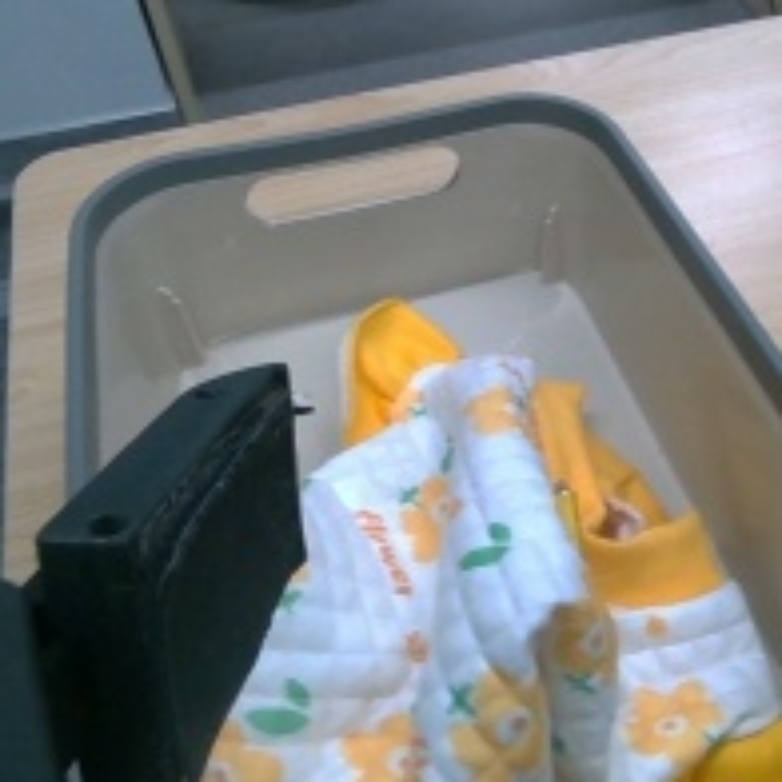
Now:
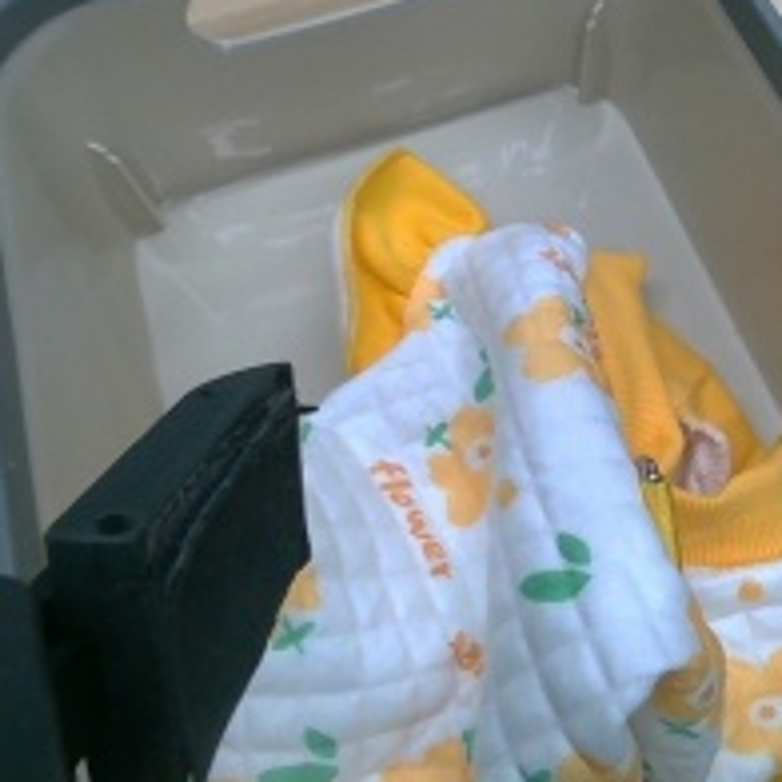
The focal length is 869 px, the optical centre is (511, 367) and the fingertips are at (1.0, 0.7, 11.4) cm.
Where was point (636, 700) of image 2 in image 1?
[537, 622]
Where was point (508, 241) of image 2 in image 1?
[474, 361]
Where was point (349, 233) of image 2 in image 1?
[352, 352]
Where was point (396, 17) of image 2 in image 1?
[401, 212]
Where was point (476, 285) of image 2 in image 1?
[447, 388]
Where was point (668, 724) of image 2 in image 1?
[570, 679]
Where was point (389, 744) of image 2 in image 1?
[351, 710]
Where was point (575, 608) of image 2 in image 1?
[497, 569]
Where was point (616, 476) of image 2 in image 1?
[535, 489]
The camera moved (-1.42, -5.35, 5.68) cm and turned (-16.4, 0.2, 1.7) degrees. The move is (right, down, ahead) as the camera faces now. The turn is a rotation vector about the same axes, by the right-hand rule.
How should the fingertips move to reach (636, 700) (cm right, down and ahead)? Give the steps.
In image 1: (537, 622)
Lens distortion: small
With the camera's turn undone = (537, 622) rotated by (16.4, -0.2, -1.7) degrees = (537, 366)
Parallax in y = 366 − 700 = -334 px
Pixels from centre = 366 − 367 = -1 px
Depth = (focal length × move down − pixels from centre × move ahead) ÷ parallax = (869 × (-5.35) − (-1) × 5.68) ÷ (-334) = (-4649.15 − (-5.68)) ÷ (-334) = -4643.47 ÷ (-334) = 13.9 cm
Right of the camera = (x − centre x) × depth ÷ focal length = (636 − 511) × 13.9 ÷ 869 = 2.0 cm
Down from the camera = (y − centre y) × depth ÷ focal length = (700 − 367) × 13.9 ÷ 869 = 5.3 cm
Offset = (right, down, depth) − fingertips = (2.0, 5.3, 13.9) − (1.0, 0.7, 11.4) = (1.0, 4.6, 2.5) cm
Is that point where the fingertips would close? no
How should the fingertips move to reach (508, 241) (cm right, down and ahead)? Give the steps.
In image 1: (474, 361)
Lens distortion: small
With the camera's turn undone = (474, 361) rotated by (16.4, -0.2, -1.7) degrees = (465, 106)
Parallax in y = 106 − 241 = -135 px
Pixels from centre = 106 − 367 = -261 px
Depth = (focal length × move down − pixels from centre × move ahead) ÷ parallax = (869 × (-5.35) − (-261) × 5.68) ÷ (-135) = (-4649.15 − (-1482.48)) ÷ (-135) = -3166.67 ÷ (-135) = 23.5 cm
Right of the camera = (x − centre x) × depth ÷ focal length = (508 − 511) × 23.5 ÷ 869 = -0.1 cm
Down from the camera = (y − centre y) × depth ÷ focal length = (241 − 367) × 23.5 ÷ 869 = -3.4 cm
Offset = (right, down, depth) − fingertips = (-0.1, -3.4, 23.5) − (1.0, 0.7, 11.4) = (-1.1, -4.1, 12.1) cm
Is that point where the fingertips would close? no
